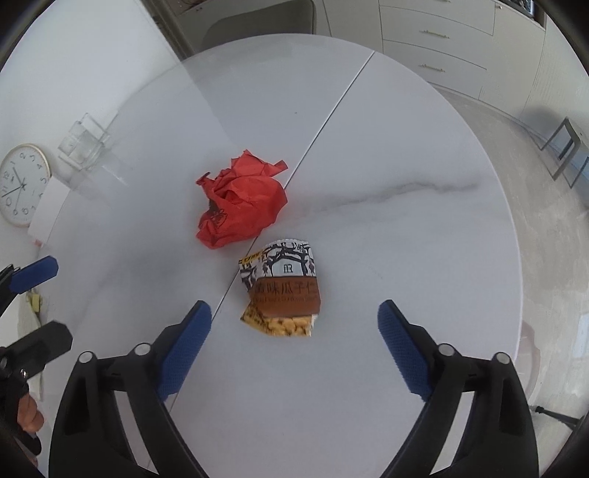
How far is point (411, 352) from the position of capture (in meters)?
0.072

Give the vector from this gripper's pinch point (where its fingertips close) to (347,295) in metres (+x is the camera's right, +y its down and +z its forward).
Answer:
(0.034, -0.001, 0.016)

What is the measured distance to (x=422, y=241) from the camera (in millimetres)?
145

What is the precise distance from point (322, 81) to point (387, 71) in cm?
9.7

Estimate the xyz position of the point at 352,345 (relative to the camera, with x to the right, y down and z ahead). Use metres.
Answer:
(0.038, 0.066, 0.133)

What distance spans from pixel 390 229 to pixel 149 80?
0.970 metres

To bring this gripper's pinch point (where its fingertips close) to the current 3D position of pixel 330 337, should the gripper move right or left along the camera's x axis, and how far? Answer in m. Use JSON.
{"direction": "right", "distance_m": 0.023}

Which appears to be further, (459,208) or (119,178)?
(119,178)

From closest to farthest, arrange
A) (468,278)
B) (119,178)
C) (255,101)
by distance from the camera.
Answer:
1. (468,278)
2. (255,101)
3. (119,178)

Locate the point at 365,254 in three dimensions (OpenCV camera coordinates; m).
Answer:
(0.050, 0.009, 0.152)

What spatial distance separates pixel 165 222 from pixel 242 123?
5.80 inches

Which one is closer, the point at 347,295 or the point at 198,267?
the point at 347,295

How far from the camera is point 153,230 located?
21.6cm

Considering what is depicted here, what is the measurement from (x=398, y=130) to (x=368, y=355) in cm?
19.8

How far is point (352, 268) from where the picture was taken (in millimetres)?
151

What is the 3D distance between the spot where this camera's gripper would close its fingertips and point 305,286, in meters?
0.016

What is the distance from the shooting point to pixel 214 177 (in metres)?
0.218

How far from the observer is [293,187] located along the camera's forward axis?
18.8 cm

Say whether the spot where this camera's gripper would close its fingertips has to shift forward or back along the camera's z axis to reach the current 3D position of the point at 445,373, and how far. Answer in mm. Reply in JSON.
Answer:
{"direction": "back", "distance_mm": 76}

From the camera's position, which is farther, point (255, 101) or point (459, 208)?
point (255, 101)

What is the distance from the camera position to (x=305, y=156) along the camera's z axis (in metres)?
0.198

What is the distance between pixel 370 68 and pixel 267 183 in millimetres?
255

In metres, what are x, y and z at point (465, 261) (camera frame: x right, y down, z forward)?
(0.125, 0.014, 0.130)

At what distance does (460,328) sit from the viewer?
0.116m

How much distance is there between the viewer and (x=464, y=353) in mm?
108

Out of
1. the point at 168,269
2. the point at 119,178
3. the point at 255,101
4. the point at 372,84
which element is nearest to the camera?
the point at 168,269
